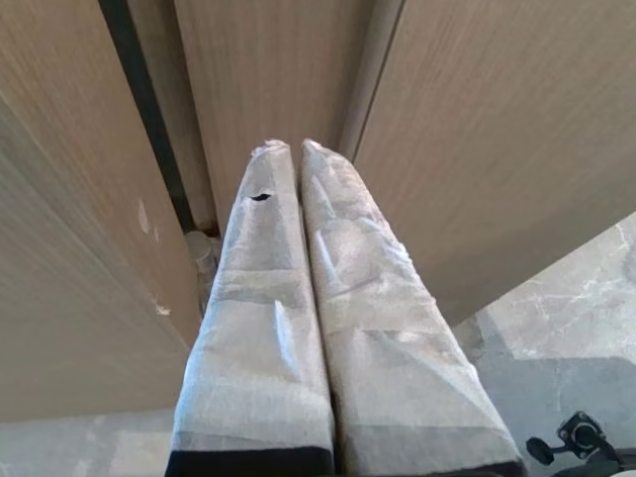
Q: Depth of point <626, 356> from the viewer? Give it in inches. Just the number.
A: 28.8
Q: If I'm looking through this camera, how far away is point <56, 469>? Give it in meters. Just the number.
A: 0.672
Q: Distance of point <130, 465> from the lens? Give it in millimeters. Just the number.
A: 676
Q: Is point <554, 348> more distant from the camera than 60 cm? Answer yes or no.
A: yes
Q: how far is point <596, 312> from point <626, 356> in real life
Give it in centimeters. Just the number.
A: 5.1
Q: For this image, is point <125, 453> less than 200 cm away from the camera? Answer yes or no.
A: yes
